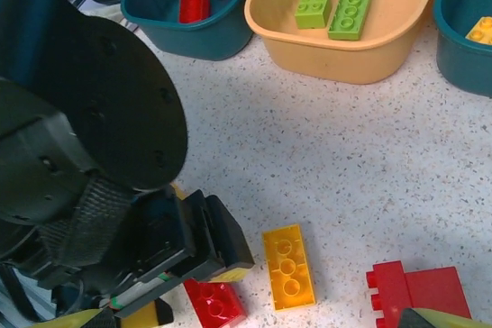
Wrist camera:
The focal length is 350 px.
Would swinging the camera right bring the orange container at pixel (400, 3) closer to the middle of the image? Yes.
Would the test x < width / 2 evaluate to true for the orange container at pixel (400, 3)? No.
